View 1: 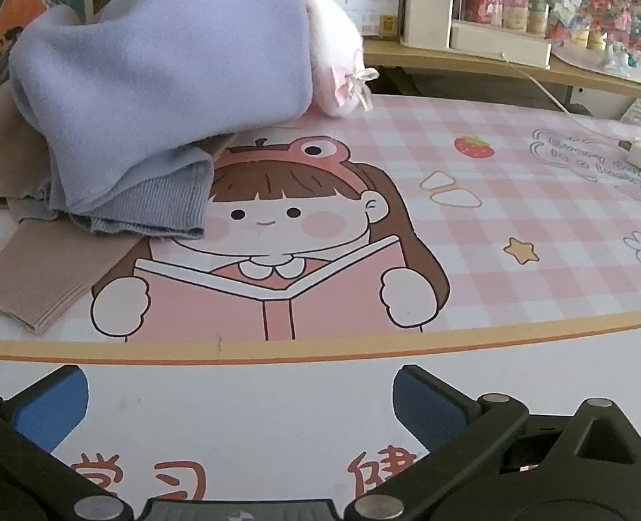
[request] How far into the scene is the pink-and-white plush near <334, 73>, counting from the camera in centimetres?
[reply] About 38.8cm.
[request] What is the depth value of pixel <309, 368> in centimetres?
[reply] About 22.9cm.
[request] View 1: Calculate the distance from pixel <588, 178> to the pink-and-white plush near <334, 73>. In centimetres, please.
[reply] About 25.2cm.
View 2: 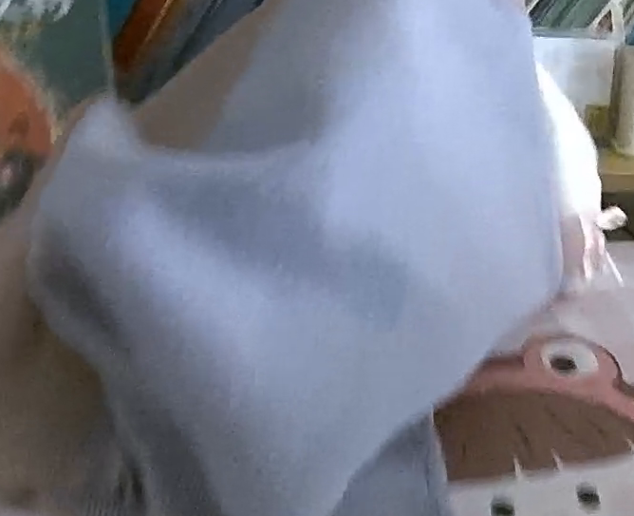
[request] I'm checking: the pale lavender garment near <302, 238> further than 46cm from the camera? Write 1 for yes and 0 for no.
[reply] 0
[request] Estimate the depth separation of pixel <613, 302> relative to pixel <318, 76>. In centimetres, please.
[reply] About 13.6cm.
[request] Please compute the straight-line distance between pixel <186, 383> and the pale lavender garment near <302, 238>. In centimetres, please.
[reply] About 5.7cm.
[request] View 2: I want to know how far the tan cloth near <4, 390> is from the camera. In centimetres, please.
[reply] About 26.9cm.
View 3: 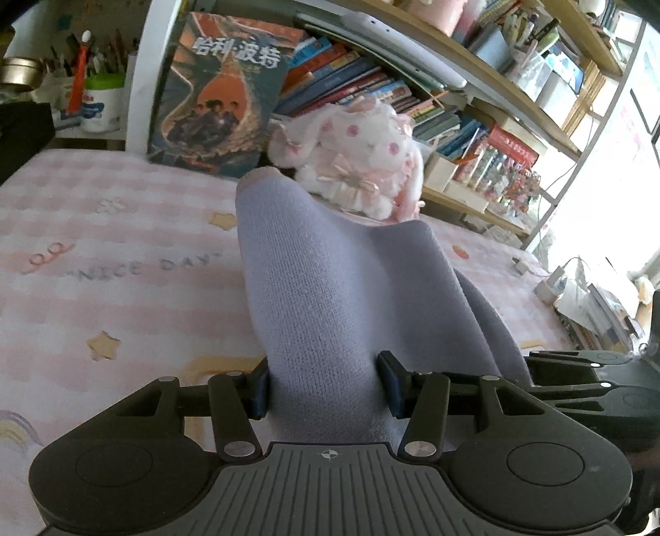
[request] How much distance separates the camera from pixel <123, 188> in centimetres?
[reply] About 31.1cm.
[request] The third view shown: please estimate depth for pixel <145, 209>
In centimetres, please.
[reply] About 30.1cm.
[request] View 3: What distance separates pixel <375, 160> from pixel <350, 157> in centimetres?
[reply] About 3.7cm.
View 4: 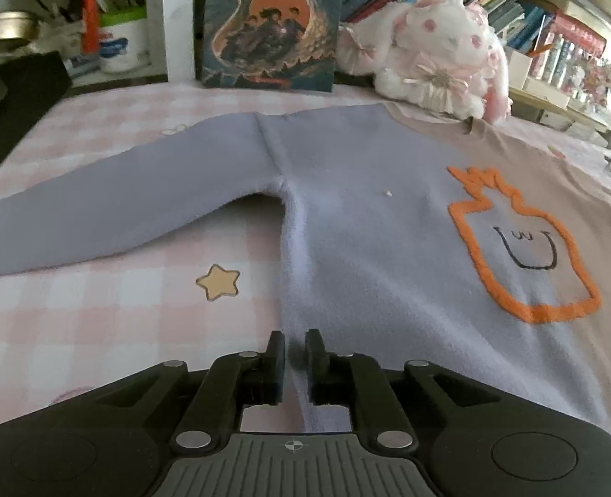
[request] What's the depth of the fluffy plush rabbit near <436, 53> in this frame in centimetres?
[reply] About 36.4cm.
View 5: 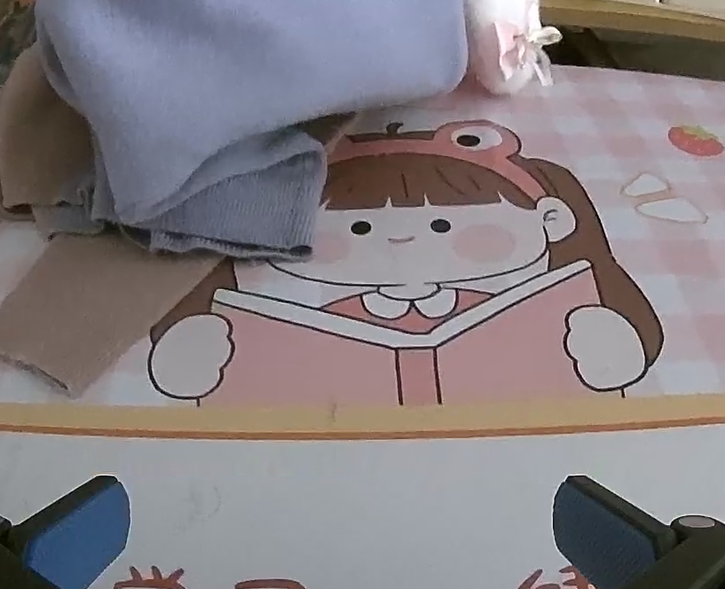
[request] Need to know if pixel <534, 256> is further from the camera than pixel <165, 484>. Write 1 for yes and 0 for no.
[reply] 1
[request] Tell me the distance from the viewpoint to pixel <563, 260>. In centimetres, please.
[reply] About 28.9cm.
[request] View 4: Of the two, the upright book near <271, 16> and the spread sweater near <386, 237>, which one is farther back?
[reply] The upright book.
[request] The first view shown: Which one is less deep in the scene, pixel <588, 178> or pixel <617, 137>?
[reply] Pixel <588, 178>.
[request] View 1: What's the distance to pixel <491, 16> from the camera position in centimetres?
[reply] About 49.6cm.
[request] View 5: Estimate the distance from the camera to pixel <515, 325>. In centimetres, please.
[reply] About 25.9cm.
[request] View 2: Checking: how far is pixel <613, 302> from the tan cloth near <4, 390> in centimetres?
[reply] About 32.2cm.
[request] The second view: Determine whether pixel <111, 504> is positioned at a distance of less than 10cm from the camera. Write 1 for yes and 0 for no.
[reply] 0
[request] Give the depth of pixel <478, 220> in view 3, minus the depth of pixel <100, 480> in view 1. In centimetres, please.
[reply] 49.2cm.
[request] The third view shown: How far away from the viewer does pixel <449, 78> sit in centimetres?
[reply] About 39.1cm.
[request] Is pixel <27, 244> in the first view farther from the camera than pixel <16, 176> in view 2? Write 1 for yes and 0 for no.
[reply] 0
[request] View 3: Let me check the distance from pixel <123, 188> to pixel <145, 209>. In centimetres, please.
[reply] About 6.0cm.
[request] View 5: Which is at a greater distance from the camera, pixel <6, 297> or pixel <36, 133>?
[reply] Pixel <36, 133>.
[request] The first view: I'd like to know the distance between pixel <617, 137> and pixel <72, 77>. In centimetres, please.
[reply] About 54.6cm.
